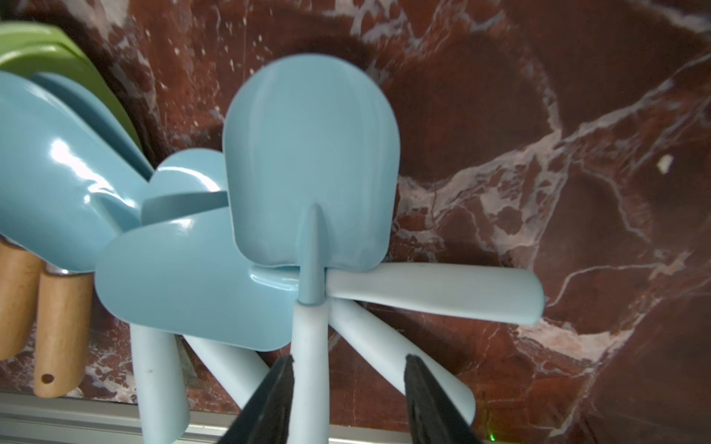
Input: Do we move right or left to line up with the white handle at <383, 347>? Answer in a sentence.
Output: In the photo, the white handle at <383, 347> is found to the right of the gripper.
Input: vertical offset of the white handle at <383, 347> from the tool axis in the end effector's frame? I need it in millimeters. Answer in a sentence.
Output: For the arm to point straight at the white handle at <383, 347>, its up/down shift in the gripper frame is 23 millimeters down.
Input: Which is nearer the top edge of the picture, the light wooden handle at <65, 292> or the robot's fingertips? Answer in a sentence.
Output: The light wooden handle at <65, 292> is nearer the top of the picture than the robot's fingertips.
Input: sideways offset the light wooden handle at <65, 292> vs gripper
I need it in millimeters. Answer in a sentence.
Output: With respect to the gripper tips, the lateral displacement of the light wooden handle at <65, 292> is 169 millimeters to the left.
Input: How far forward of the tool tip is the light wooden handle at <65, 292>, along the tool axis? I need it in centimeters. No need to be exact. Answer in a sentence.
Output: For the fingertips to be even with the light wooden handle at <65, 292>, the arm must advance 5 centimeters.
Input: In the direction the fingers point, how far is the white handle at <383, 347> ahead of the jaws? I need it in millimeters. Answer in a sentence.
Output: Only counting the approach direction, the white handle at <383, 347> is forward of the fingertip plane by 26 millimeters.
